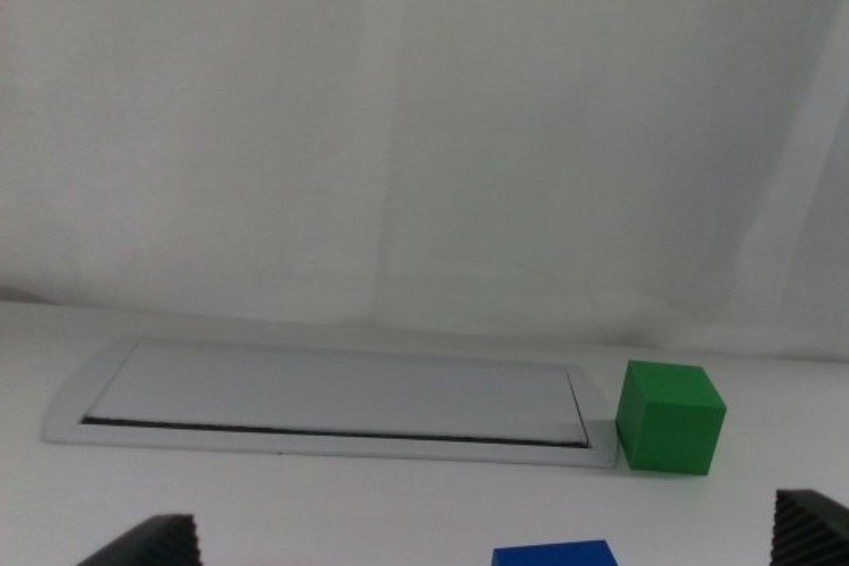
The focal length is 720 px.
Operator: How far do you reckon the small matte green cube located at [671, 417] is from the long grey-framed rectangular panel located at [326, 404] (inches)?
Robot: Best guess: 8.4 in.
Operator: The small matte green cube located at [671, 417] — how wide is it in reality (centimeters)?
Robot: I'd say 6.5 cm.
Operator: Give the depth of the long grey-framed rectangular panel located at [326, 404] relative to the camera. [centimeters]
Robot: It's about 45.6 cm away.
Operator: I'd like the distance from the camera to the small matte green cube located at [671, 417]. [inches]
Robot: It's about 16.8 in away.
